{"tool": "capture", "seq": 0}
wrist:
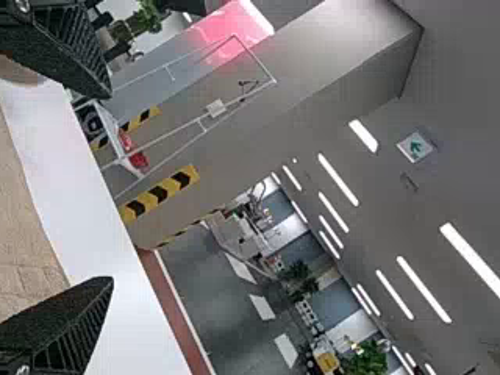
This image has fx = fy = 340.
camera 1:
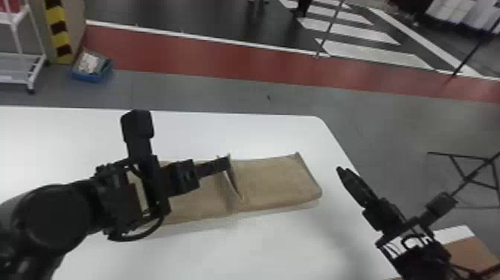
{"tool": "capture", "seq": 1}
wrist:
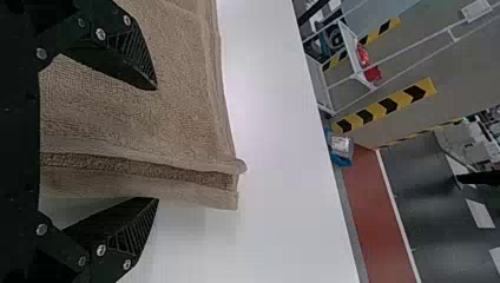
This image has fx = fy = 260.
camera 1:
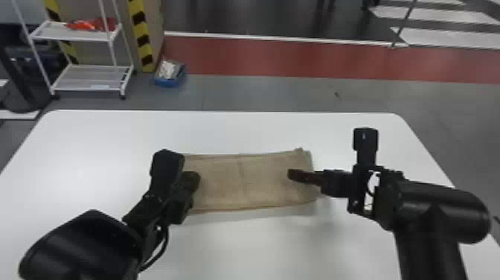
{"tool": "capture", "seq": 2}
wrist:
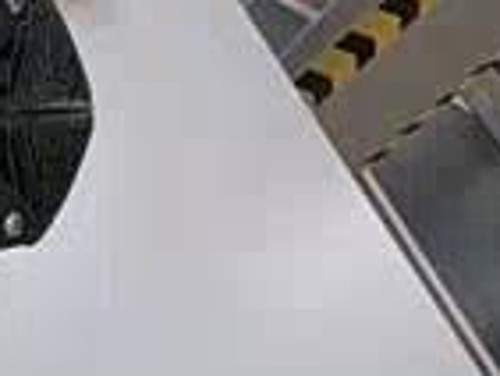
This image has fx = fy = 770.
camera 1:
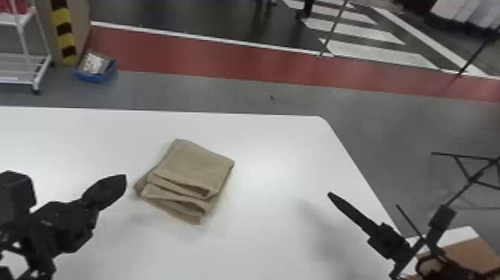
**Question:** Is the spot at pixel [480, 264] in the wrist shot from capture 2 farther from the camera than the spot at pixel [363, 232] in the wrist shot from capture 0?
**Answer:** no

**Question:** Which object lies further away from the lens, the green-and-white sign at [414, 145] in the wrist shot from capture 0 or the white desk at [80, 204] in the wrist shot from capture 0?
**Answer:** green-and-white sign

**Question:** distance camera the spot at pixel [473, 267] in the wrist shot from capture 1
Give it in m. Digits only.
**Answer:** 3.61

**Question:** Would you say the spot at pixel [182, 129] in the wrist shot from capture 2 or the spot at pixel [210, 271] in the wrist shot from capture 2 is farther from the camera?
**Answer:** spot at pixel [182, 129] in the wrist shot from capture 2

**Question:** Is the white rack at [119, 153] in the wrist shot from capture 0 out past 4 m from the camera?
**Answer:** no

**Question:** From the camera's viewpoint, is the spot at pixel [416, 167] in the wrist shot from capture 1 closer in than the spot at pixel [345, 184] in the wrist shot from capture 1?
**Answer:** no

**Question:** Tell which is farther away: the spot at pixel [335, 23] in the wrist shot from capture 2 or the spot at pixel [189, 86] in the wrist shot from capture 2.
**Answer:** spot at pixel [335, 23] in the wrist shot from capture 2

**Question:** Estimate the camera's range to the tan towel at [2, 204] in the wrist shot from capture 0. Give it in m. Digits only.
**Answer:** 0.32

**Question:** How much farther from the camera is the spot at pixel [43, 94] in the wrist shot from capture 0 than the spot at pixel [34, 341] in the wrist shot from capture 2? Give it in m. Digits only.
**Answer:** 0.31

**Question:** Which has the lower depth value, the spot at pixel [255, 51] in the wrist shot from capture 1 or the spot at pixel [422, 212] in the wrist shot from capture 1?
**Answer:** spot at pixel [255, 51] in the wrist shot from capture 1

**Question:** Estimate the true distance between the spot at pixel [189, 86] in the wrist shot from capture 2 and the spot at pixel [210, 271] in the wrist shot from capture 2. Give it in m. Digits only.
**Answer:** 0.16

